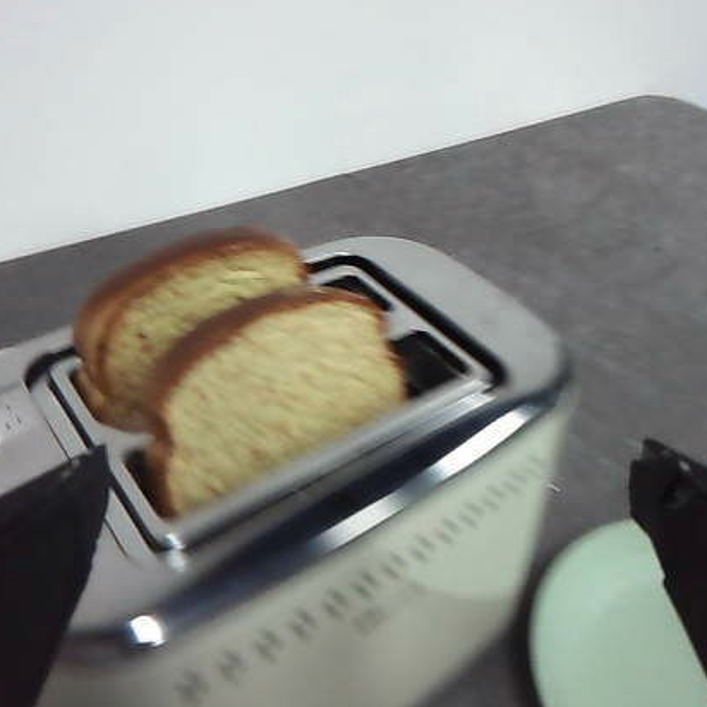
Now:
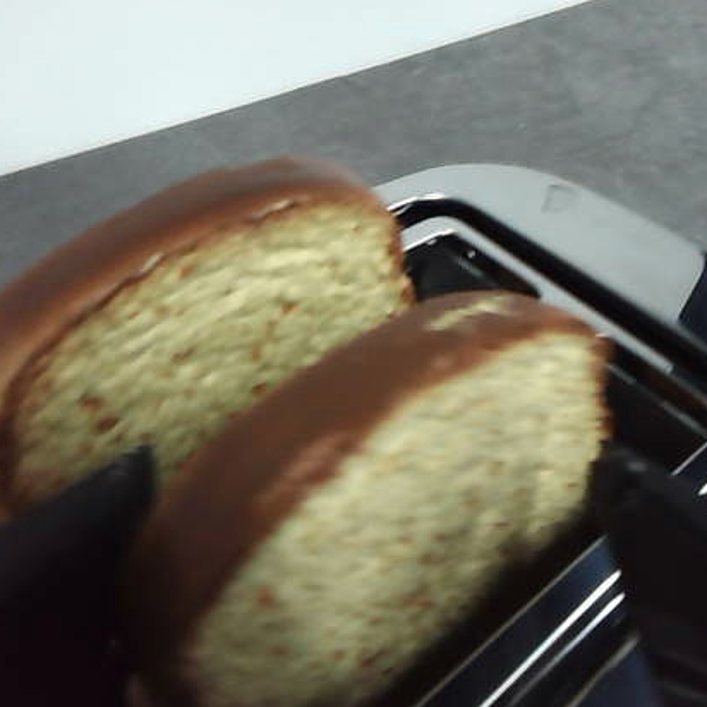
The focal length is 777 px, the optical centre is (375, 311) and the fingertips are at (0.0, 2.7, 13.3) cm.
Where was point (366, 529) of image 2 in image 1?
[249, 377]
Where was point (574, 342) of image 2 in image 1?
[363, 310]
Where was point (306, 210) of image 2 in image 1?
[251, 250]
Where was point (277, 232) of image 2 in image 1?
[235, 260]
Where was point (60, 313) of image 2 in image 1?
[129, 288]
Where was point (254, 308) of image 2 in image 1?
[223, 298]
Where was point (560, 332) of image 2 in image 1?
[351, 302]
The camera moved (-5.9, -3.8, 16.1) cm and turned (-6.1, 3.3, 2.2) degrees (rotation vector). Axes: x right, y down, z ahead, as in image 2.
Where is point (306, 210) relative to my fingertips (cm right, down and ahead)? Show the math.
Match in image 1: (251, 250)
Lens distortion: small
With the camera's turn undone = (251, 250) rotated by (6.1, -3.3, -2.2) degrees = (199, 170)
Disparity in x = 199 - 306 = -107 px
Pixels from centre = 199 - 375 = -176 px
Depth = (focal length · move right - pixels from centre · move ahead) / disparity = (777 · (-5.9) - (-176) · 16.1) / (-107) = (-4584.3 - (-2833.6)) / (-107) = -1750.7 / (-107) = 16.4 cm
Right of the camera = (x - centre x) · depth / focal length = (306 - 375) · 16.4 / 777 = -1.5 cm
Down from the camera = (y - centre y) · depth / focal length = (210 - 311) · 16.4 / 777 = -2.1 cm
Offset = (right, down, depth) - fingertips = (-1.5, -2.1, 16.4) - (0.0, 2.7, 13.3) = (-1.5, -4.8, 3.1) cm
Is that point where the fingertips would close? no
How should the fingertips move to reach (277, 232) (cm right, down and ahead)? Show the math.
Match in image 1: (235, 260)
Lens distortion: small
With the camera's turn undone = (235, 260) rotated by (6.1, -3.3, -2.2) degrees = (183, 181)
Disparity in x = 183 - 277 = -94 px
Pixels from centre = 183 - 375 = -192 px
Depth = (focal length · move right - pixels from centre · move ahead) / disparity = (777 · (-5.9) - (-192) · 16.1) / (-94) = (-4584.3 - (-3091.2)) / (-94) = -1493.1 / (-94) = 15.9 cm
Right of the camera = (x - centre x) · depth / focal length = (277 - 375) · 15.9 / 777 = -2.0 cm
Down from the camera = (y - centre y) · depth / focal length = (232 - 311) · 15.9 / 777 = -1.6 cm
Offset = (right, down, depth) - fingertips = (-2.0, -1.6, 15.9) - (0.0, 2.7, 13.3) = (-2.0, -4.3, 2.6) cm
Is that point where the fingertips would close? no
